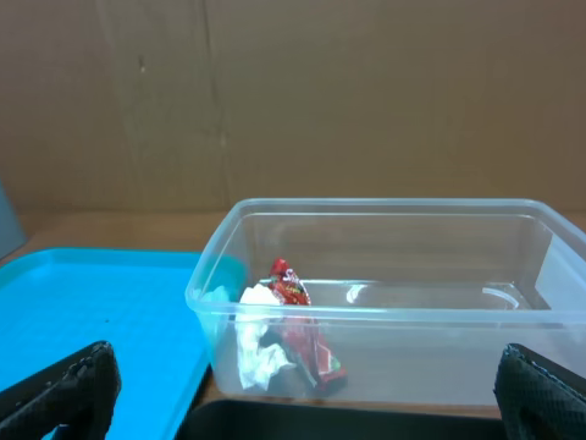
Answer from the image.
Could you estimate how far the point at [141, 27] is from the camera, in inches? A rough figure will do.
Roughly 21 in.
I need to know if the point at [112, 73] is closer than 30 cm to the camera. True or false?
False.
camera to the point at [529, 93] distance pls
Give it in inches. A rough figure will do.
Roughly 20 in.
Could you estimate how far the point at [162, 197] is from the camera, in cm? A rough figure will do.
Roughly 65 cm.
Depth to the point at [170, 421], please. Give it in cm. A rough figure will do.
Roughly 29 cm.
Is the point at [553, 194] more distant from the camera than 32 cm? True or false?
True.
